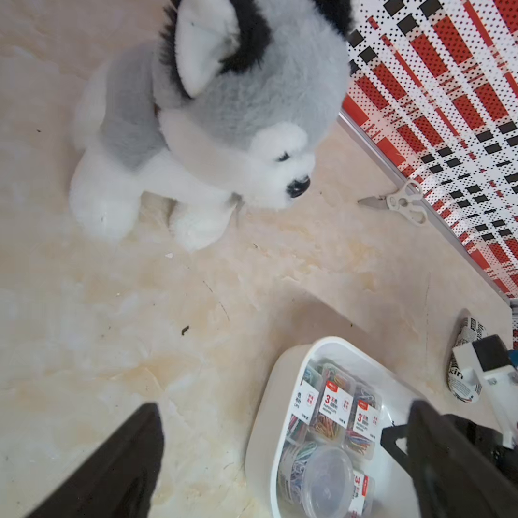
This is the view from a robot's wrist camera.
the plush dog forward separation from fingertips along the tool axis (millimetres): 101
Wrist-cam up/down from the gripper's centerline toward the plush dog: up
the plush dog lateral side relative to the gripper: left
